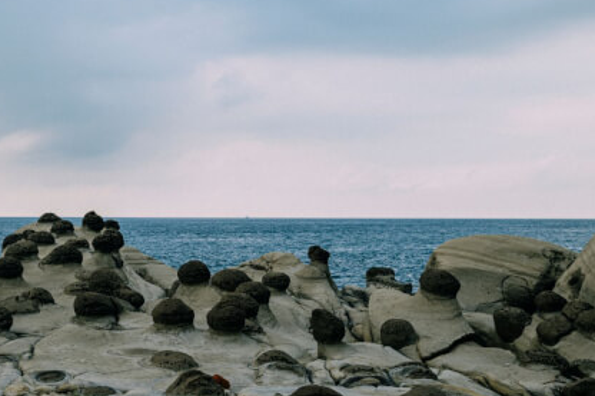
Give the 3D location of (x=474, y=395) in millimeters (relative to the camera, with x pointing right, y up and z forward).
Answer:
(2577, -2919, 10521)

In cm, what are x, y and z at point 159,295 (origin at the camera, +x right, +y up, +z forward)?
(-403, -283, 1913)

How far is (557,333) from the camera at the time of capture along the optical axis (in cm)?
1423

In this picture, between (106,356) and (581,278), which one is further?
(581,278)

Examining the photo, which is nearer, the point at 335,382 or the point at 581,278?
the point at 335,382

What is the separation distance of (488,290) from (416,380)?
7866 mm

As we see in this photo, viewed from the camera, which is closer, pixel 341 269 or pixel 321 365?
pixel 321 365

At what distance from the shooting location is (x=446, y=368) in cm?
1301

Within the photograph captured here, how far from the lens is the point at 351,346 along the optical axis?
1312cm

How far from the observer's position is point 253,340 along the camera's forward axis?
13.0m

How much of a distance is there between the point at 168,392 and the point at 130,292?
19.2 ft

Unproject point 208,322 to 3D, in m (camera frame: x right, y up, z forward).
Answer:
(-1.77, -2.44, 13.07)

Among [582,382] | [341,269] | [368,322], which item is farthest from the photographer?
[341,269]

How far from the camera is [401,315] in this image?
15.5m

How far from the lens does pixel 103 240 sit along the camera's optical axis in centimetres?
1743

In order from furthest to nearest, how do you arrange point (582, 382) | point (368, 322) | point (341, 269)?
point (341, 269) > point (368, 322) > point (582, 382)

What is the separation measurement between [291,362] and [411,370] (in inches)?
85.5

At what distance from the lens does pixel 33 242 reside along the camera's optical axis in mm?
18510

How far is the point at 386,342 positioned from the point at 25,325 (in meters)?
7.37

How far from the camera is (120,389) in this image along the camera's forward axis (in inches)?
373

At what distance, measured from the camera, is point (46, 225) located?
2197 centimetres

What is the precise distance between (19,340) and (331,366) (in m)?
5.61

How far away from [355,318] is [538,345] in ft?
16.0
